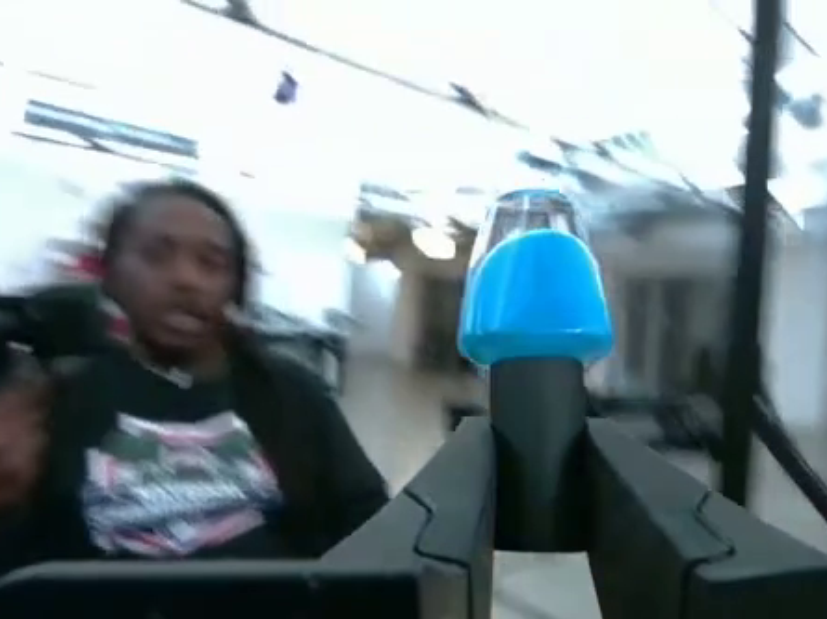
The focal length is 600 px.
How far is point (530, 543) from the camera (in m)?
0.092
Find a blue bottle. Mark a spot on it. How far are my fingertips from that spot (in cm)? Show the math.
Where the fingertips would meet: pixel (532, 440), depth: about 10.9 cm
Blue bottle: pixel (534, 303), depth: about 9.5 cm
Ahead = object depth - fingertip depth = 9.5 - 10.9 = -1.4 cm
Right of the fingertips: about -0.1 cm
Down from the fingertips: about -2.4 cm
Straight-line distance = sqrt(ahead^2 + right^2 + down^2) = sqrt((-1.4)^2 + (-0.1)^2 + (-2.4)^2) = 2.8 cm
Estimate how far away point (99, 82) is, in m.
3.899
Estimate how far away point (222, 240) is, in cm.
79.4
